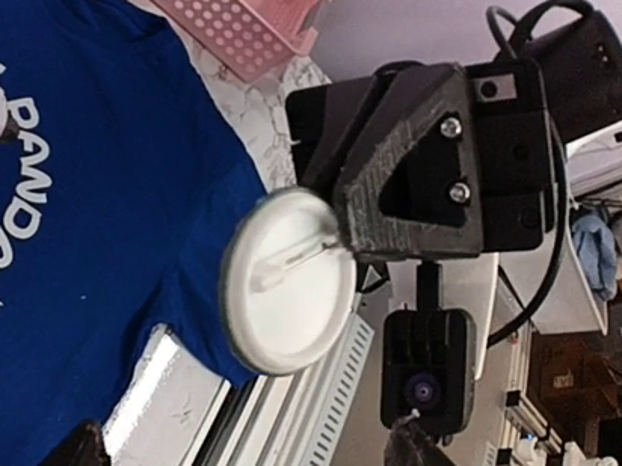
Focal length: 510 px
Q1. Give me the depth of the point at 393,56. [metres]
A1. Maybe 0.707 metres.

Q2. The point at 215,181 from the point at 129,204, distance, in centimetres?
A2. 9.2 centimetres

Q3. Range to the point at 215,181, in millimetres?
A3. Around 470 millimetres.

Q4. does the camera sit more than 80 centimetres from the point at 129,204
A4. no

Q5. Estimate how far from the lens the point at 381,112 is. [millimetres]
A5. 142 millimetres from the camera.

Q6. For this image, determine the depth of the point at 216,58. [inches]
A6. I'd say 21.1 inches.

